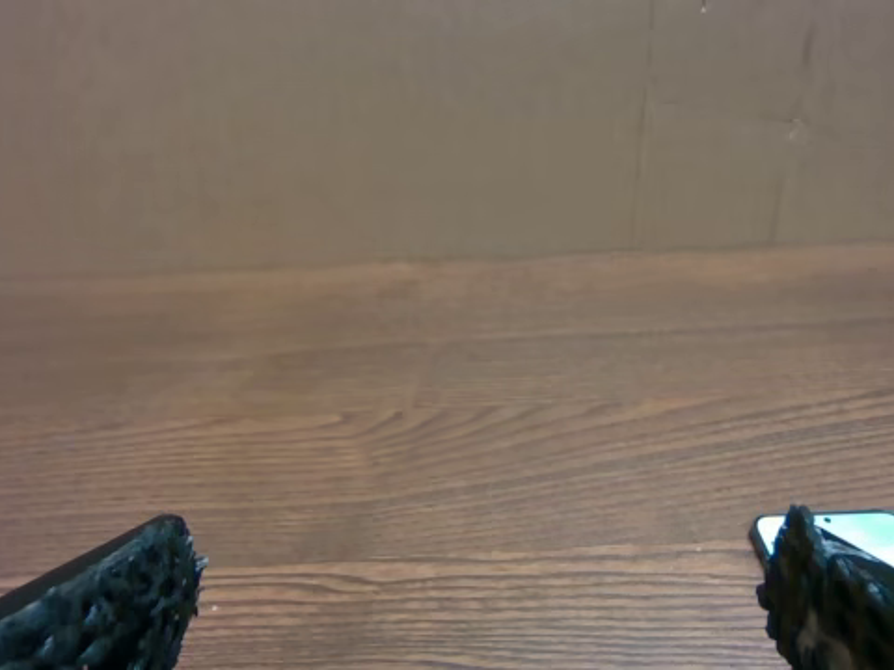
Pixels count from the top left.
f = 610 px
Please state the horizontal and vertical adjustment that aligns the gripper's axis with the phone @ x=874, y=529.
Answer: Right by 18.6 cm, down by 14.0 cm
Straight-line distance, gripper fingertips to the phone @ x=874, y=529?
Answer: Approx. 27.8 cm
